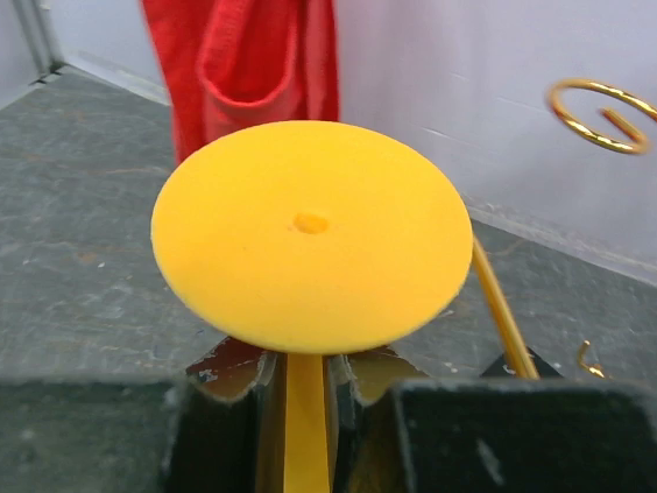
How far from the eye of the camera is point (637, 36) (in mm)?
388

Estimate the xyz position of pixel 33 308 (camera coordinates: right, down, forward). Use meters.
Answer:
(-0.272, 0.057, 0.405)

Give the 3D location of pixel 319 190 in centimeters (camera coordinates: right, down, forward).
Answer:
(-0.2, -1.4, 11.6)

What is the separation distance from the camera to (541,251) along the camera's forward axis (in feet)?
1.792

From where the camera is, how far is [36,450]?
0.031 m

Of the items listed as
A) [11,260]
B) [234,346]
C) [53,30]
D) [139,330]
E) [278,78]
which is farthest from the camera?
[53,30]

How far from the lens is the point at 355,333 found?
3.54 inches

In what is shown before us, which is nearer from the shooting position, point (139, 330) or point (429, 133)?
point (139, 330)

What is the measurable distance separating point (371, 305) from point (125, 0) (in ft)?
2.103

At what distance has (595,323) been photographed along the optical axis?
19.19 inches

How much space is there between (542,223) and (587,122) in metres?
0.134

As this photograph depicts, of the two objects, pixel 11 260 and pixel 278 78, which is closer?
pixel 278 78

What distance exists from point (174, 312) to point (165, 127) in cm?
29.4

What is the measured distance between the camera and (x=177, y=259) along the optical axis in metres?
0.098

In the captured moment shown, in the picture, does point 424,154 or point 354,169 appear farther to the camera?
point 424,154

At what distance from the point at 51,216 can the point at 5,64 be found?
331mm

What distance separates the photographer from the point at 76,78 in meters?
0.650

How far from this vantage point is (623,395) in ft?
0.114

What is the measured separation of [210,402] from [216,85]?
6.41 inches

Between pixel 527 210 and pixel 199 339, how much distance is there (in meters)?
0.394

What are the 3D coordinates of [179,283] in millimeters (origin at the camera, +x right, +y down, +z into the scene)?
(-31, 8, 94)

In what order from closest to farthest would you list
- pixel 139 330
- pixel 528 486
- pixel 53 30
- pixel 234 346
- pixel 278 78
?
pixel 528 486, pixel 234 346, pixel 278 78, pixel 139 330, pixel 53 30

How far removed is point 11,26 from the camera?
2.045 ft
